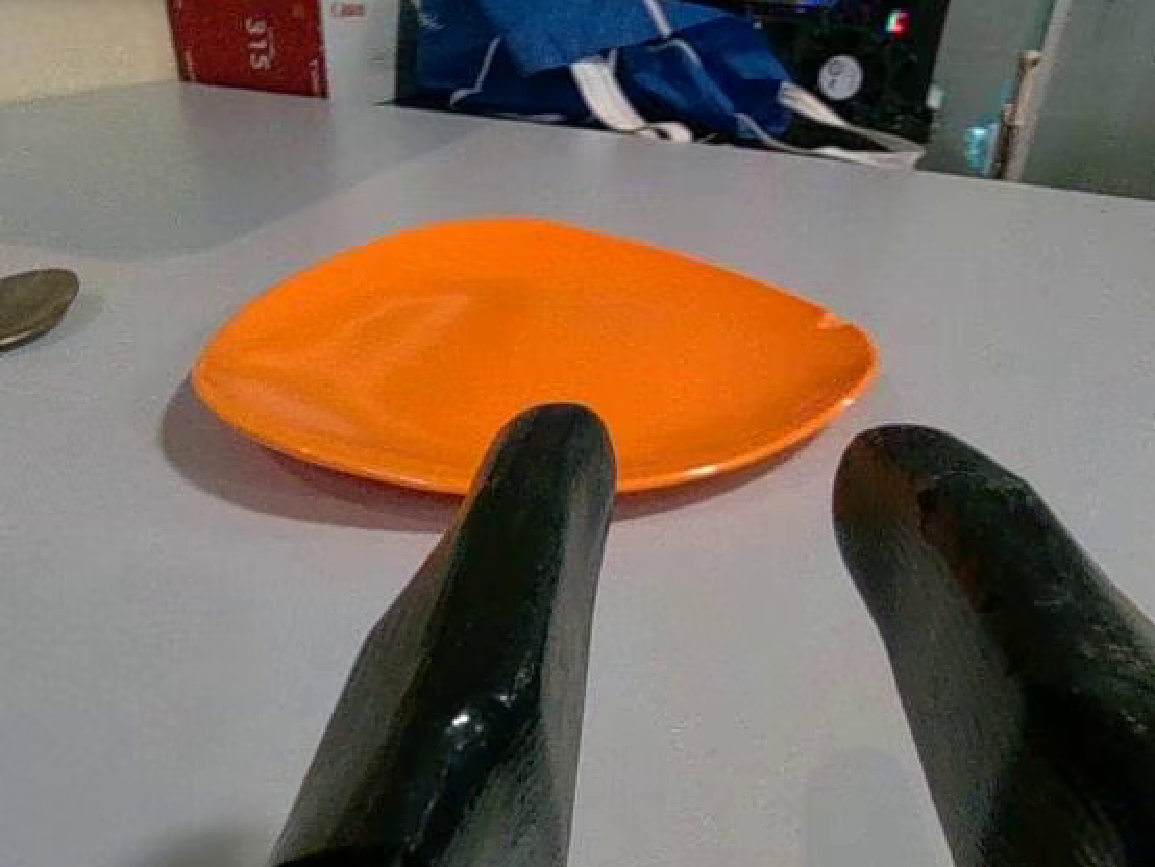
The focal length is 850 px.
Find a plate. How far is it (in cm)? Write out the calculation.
Position in the image: (382, 365)
Opposite edges: (198, 359), (874, 351)
Span in the image = √((874 - 198)² + (359 - 351)²) = 676 px
True span ≈ 22.1 cm
Depth = focal length × true span / span in the image = 850 × 22.1 / 676 = 27.8 cm
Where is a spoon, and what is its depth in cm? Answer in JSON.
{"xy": [34, 299], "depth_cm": 30.7}
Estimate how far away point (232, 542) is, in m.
0.20
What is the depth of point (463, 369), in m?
0.29
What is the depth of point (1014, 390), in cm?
32.3
